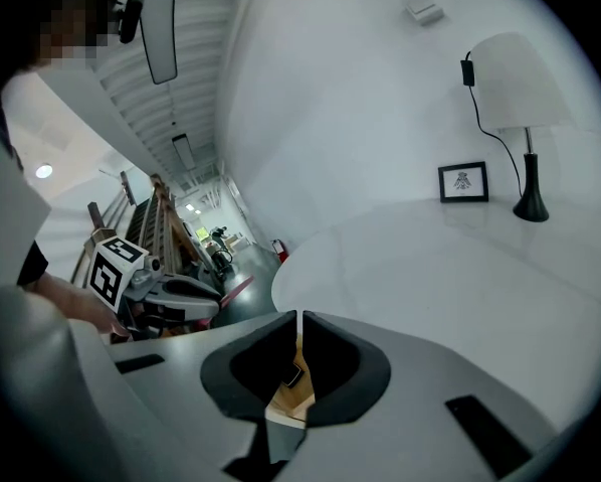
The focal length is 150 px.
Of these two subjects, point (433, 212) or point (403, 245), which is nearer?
point (403, 245)

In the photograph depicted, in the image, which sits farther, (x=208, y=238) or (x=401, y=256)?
(x=208, y=238)

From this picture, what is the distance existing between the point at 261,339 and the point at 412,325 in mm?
204

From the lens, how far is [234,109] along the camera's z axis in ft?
3.914

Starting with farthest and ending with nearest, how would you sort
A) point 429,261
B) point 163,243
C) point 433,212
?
point 163,243, point 433,212, point 429,261

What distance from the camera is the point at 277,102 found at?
0.743 meters

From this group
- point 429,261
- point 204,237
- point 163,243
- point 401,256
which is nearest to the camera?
point 429,261

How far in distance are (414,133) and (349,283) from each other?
1.696 ft

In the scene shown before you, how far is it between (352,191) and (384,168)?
0.217m

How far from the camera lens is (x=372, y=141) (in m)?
0.498

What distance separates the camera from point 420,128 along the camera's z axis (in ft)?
1.101

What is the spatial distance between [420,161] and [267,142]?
1092mm

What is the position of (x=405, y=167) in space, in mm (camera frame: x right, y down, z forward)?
(380, -265, 453)

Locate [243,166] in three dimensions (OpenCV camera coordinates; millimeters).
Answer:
(-749, -979, 1815)

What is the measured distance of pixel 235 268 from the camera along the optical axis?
329.8cm

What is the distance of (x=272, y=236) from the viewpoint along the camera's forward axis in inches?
93.30

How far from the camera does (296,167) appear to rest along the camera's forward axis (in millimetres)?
983

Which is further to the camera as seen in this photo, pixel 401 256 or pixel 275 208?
pixel 275 208

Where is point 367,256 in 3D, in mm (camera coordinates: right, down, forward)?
(161, 37, 349)

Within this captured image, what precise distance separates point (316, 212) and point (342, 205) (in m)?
0.280

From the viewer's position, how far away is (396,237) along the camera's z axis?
1.156 feet

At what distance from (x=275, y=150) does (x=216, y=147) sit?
2.361 m

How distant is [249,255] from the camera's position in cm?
372.3
